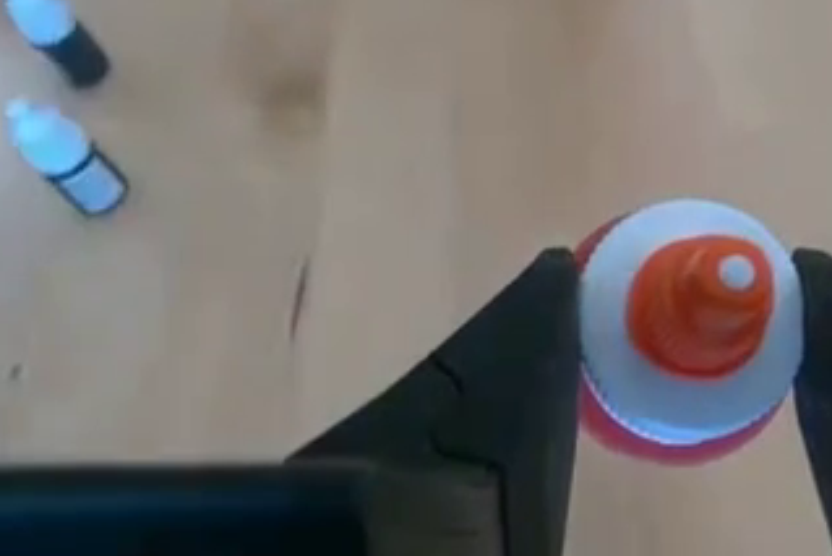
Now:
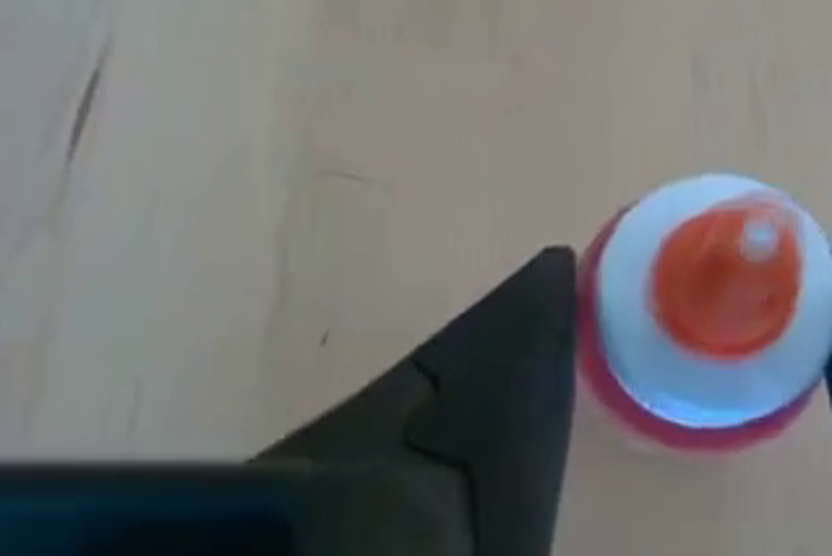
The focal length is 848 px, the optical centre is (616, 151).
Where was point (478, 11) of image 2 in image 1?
[576, 190]
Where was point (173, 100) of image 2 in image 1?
[363, 284]
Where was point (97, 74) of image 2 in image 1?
[305, 275]
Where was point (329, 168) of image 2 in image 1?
hidden
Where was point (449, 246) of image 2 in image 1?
hidden
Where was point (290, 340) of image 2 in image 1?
hidden
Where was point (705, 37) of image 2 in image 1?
[744, 183]
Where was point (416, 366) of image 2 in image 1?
on the gripper
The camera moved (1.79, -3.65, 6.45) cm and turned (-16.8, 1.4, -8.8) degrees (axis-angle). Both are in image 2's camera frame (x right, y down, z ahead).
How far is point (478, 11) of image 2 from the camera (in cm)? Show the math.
In image 1: (576, 190)
Lens distortion: small
With the camera's turn undone = (576, 190) rotated by (16.8, -1.4, 8.8) degrees = (567, -71)
Disparity in x = 567 − 478 = 89 px
Pixels from centre = 567 − 616 = -49 px
Depth = (focal length × move right − pixels from centre × move ahead) / disparity = (848 × 1.79 − (-49) × 6.45) / 89 = (1517.92 − (-316.05)) / 89 = 1833.97 / 89 = 20.6 cm
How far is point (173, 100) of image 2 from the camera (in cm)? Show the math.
In image 1: (363, 284)
Lens distortion: small
With the camera's turn undone = (363, 284) rotated by (16.8, -1.4, 8.8) degrees = (341, -8)
Disparity in x = 341 − 173 = 168 px
Pixels from centre = 341 − 616 = -275 px
Depth = (focal length × move right − pixels from centre × move ahead) / disparity = (848 × 1.79 − (-275) × 6.45) / 168 = (1517.92 − (-1773.75)) / 168 = 3291.67 / 168 = 19.6 cm
